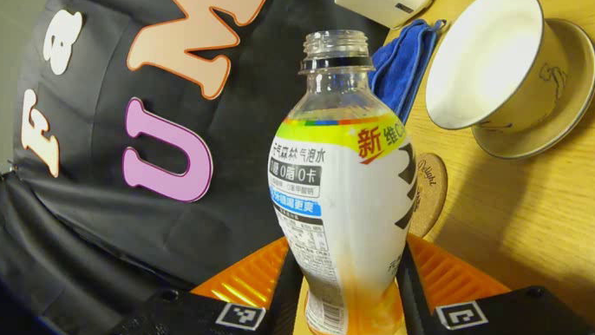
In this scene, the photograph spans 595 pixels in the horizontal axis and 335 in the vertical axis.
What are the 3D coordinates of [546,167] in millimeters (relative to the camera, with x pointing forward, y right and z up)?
(85, 106, -6)

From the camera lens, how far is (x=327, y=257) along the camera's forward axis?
0.10m

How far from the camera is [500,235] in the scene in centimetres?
10.2

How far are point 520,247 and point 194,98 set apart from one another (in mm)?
711

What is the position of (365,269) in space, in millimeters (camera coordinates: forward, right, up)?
(97, 24, -45)

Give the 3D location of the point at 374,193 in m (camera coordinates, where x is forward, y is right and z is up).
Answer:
(0.083, 0.023, -0.010)

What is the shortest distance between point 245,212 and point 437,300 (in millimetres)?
684

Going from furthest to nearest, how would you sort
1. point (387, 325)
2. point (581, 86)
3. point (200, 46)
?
point (200, 46), point (387, 325), point (581, 86)

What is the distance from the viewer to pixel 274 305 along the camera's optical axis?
0.274ft

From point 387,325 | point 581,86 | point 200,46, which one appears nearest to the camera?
point 581,86

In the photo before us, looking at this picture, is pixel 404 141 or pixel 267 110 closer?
pixel 404 141

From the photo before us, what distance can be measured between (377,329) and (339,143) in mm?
112

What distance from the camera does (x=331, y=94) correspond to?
0.313 feet

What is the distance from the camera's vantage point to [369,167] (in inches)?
3.24

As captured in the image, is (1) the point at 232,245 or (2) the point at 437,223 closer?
(2) the point at 437,223

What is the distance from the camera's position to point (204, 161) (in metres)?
0.70

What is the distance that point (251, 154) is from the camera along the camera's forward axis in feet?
2.27

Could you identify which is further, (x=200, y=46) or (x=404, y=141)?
(x=200, y=46)

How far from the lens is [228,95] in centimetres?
65.6

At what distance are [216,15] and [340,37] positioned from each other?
2.223 feet

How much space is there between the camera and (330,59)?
0.09 metres

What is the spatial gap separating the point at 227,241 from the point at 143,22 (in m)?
0.73

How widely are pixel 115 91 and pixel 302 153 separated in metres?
0.80
